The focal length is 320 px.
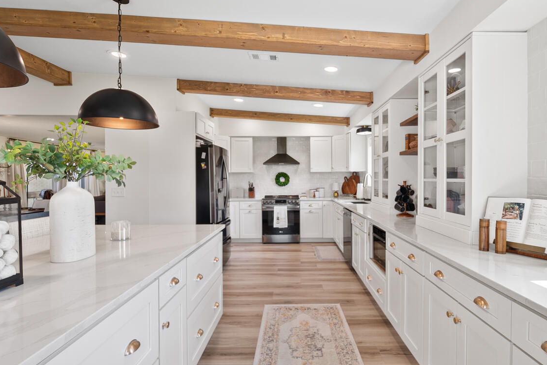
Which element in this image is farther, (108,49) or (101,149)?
(101,149)

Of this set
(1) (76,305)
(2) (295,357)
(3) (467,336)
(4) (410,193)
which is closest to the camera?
(1) (76,305)

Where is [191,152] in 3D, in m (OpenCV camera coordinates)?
(-0.99, -0.38, 4.03)

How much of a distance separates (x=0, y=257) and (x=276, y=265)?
12.1ft

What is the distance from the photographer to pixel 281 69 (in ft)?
11.8

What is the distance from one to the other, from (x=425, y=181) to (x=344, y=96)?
86.3 inches

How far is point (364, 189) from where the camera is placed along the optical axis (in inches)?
226

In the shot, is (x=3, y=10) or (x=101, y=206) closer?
(x=3, y=10)

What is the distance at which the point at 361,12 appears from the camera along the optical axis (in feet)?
7.41

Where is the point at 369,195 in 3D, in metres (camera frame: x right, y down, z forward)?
(1.73, 0.22, 5.46)

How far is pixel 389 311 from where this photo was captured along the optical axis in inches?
99.2

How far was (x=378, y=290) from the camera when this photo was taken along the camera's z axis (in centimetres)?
285

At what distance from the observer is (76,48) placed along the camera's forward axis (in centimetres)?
346

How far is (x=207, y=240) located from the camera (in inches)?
91.9

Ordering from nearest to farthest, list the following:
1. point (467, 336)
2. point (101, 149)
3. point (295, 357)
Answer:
point (467, 336)
point (295, 357)
point (101, 149)

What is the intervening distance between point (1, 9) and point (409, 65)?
341 centimetres

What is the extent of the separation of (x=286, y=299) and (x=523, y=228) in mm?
2302

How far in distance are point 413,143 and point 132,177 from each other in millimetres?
3298

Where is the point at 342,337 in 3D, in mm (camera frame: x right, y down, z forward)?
(562, 1219, 2469)

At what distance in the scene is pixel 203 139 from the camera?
14.0ft

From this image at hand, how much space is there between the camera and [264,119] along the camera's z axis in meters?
6.00

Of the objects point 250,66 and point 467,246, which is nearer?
point 467,246

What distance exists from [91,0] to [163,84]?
1.87 meters
